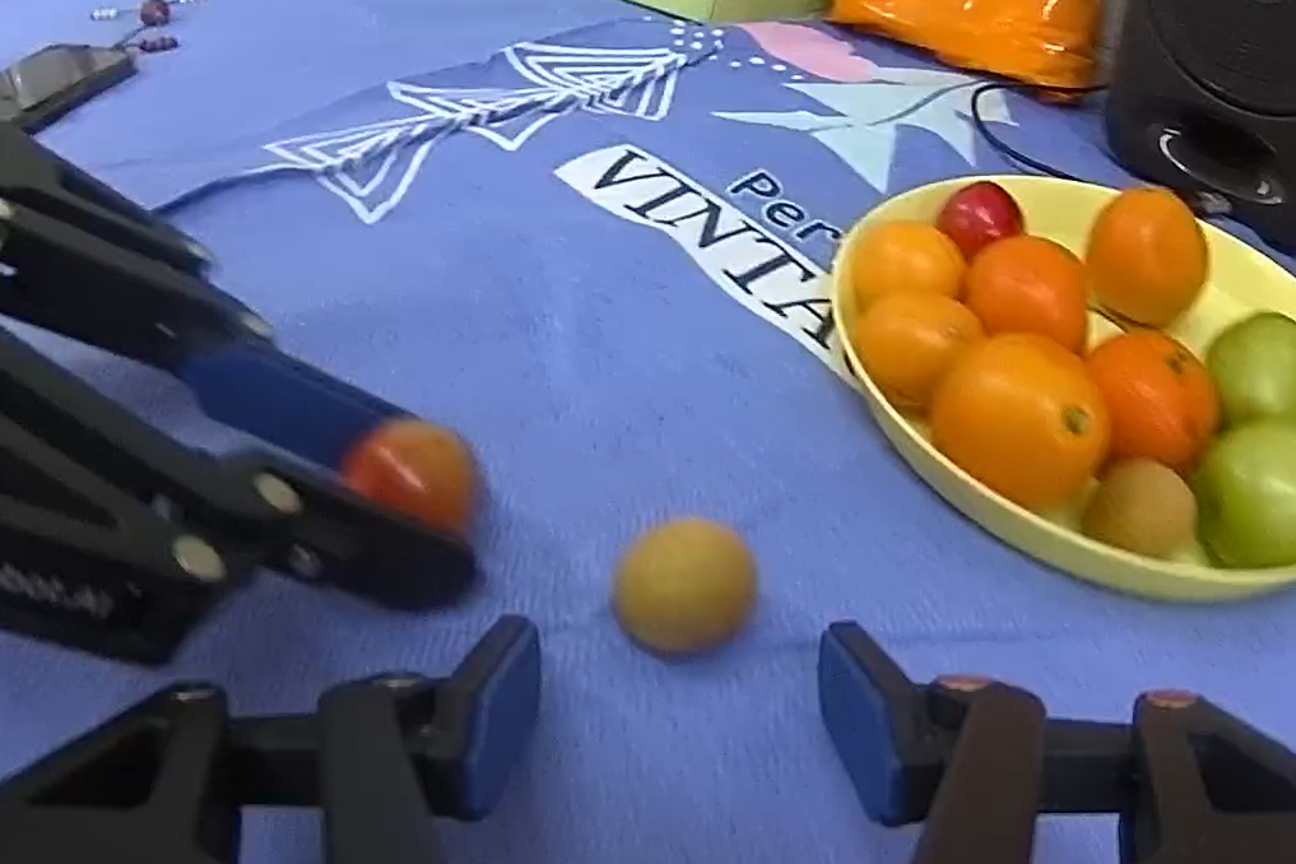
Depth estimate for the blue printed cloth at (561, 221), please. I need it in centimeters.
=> 29.0 centimeters
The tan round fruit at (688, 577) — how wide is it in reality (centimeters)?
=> 2.5 centimeters
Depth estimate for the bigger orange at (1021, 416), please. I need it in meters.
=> 0.193 meters
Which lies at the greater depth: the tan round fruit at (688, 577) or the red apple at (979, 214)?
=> the red apple
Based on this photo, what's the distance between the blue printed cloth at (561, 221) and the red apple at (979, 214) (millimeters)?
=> 128 millimeters
